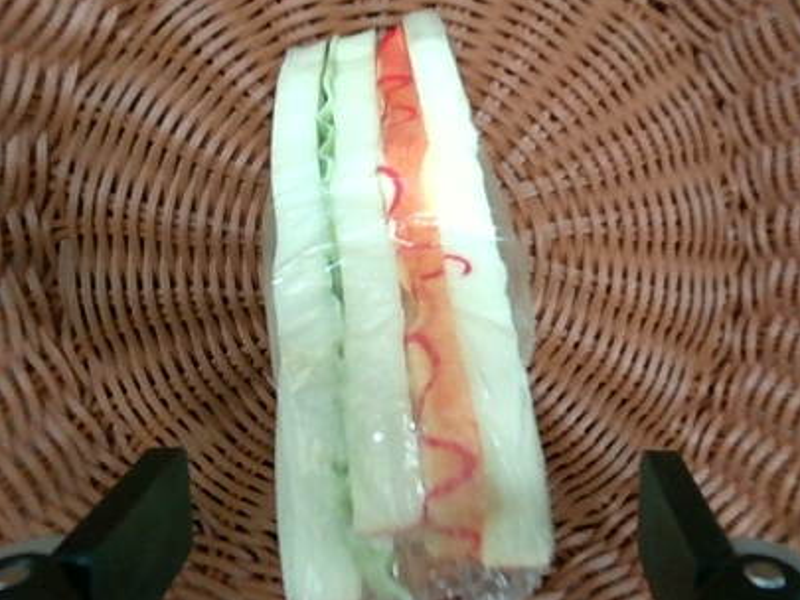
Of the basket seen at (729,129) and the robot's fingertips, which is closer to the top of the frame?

The basket seen at (729,129)

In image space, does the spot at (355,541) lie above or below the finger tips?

Below

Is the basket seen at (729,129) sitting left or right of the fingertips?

Right

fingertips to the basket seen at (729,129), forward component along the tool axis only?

9.5 centimeters

